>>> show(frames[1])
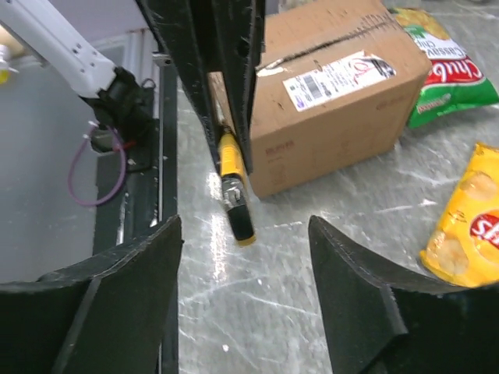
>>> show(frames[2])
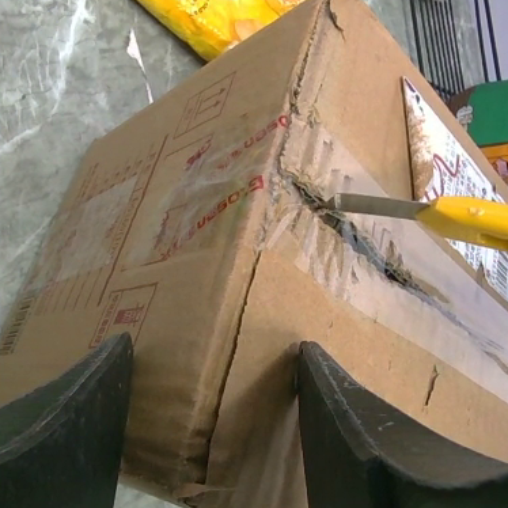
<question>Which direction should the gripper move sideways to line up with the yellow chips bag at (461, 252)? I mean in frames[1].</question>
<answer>right</answer>
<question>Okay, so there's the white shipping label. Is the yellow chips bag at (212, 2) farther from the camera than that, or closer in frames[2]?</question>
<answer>farther</answer>
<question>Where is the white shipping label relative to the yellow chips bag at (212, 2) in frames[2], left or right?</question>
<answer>right</answer>
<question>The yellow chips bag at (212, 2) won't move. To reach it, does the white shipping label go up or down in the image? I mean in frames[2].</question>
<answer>up</answer>
